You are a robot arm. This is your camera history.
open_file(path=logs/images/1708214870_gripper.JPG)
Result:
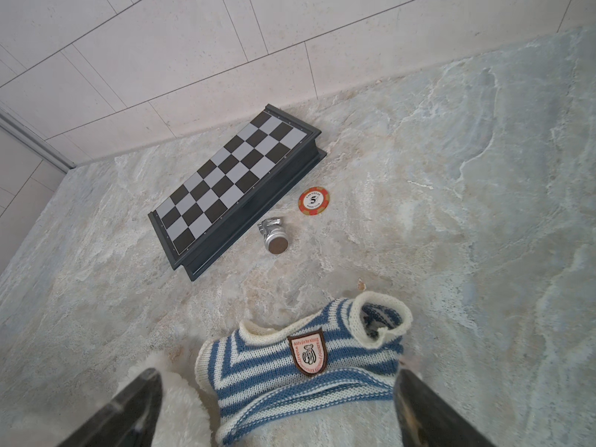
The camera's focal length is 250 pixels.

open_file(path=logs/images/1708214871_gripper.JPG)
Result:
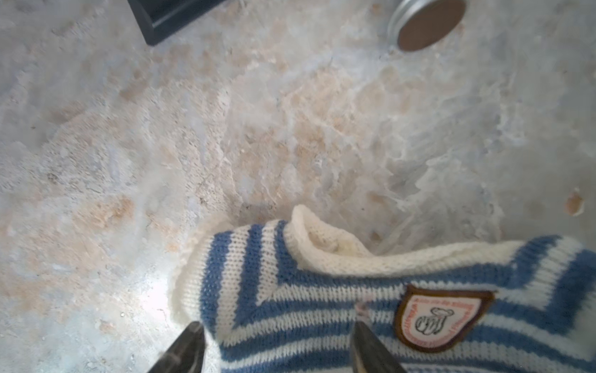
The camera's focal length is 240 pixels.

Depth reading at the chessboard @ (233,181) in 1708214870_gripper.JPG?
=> 34.2 centimeters or so.
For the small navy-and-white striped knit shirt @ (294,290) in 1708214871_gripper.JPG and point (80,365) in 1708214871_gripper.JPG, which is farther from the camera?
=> Point (80,365) in 1708214871_gripper.JPG is more distant.
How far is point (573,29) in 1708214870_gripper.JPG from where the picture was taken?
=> I'd estimate 34.7 centimeters.
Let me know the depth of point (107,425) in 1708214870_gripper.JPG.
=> Point (107,425) in 1708214870_gripper.JPG sits about 5.9 centimeters away.
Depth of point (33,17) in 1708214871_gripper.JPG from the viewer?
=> Depth: 12.3 centimeters.
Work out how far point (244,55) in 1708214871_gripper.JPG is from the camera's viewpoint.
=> Roughly 12.3 centimeters.
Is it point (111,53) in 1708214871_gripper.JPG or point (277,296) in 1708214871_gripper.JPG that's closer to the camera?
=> I'd say point (277,296) in 1708214871_gripper.JPG.
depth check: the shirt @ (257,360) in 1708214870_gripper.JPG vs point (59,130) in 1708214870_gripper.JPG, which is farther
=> The farther one is point (59,130) in 1708214870_gripper.JPG.
